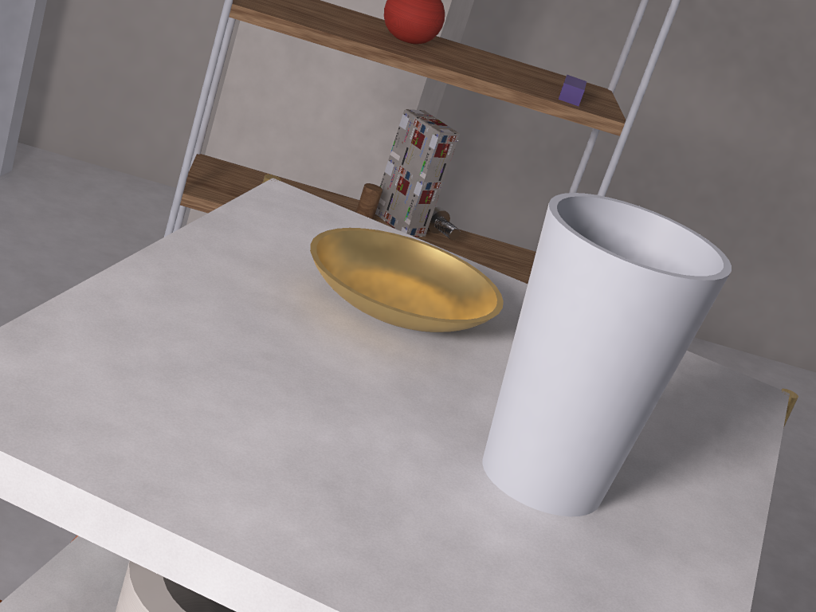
Operator: how far behind the bowl at (405, 280), depth-wise, is point (738, 261) (metres)? Digits only.
Robot: 3.677
Operator: how far behind point (43, 555), depth-wise, is point (770, 80) (metres)? Digits only.
Robot: 1.618
Operator: the camera and the cup at (595, 347) less than 0.9 m apart?
Robot: Yes
